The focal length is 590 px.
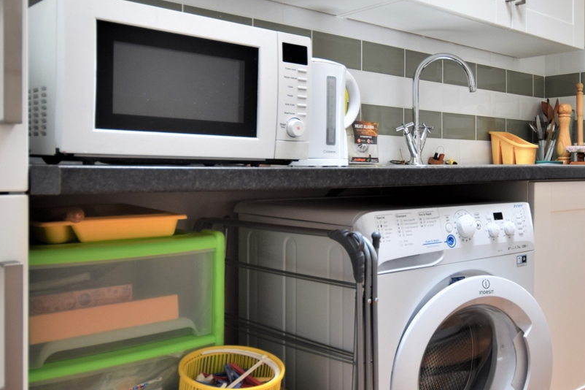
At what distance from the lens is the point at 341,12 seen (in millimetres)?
1929

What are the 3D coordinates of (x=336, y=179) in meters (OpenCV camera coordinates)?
(0.09, -0.03, 1.15)

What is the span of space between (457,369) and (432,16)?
1136 millimetres

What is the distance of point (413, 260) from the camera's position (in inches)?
48.2

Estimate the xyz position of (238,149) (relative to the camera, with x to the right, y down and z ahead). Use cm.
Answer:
(-10, -10, 135)

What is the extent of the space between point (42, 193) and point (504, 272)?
3.31 ft

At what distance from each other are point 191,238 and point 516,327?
79cm

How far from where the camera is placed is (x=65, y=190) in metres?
0.90

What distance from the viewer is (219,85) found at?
4.40 feet

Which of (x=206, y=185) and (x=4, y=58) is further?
(x=206, y=185)

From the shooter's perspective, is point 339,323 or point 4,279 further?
point 339,323

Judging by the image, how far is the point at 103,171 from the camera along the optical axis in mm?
923

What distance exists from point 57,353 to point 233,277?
0.59 meters

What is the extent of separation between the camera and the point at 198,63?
1.32 meters

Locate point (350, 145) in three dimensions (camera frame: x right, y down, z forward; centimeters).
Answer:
(21, -16, 196)

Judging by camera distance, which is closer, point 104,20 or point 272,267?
point 104,20

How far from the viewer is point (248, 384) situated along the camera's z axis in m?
1.23

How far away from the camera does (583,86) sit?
95.5 inches

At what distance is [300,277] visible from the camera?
1349mm

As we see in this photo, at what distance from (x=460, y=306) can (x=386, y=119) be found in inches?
38.8

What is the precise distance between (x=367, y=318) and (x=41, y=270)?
0.58 m

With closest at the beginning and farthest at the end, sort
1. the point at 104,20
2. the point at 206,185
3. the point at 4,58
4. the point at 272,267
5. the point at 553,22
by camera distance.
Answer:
the point at 4,58, the point at 206,185, the point at 104,20, the point at 272,267, the point at 553,22

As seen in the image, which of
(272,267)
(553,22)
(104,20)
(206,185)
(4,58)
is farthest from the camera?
(553,22)
